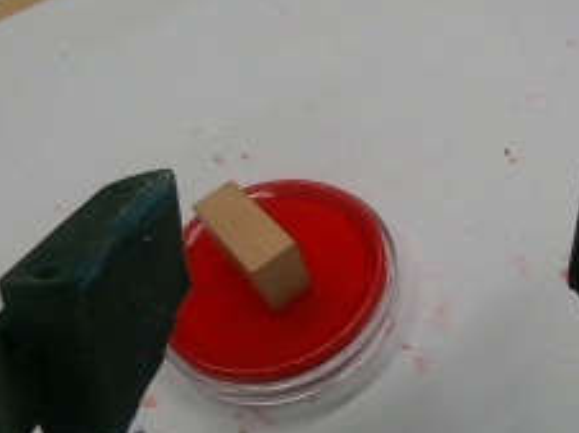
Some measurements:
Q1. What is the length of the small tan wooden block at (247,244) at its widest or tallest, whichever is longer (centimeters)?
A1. 4.0cm

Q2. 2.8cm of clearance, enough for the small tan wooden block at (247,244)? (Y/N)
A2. Y

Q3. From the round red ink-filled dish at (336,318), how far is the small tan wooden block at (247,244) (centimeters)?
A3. 3.4cm

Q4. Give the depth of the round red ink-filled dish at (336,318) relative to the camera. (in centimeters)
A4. 16.4cm

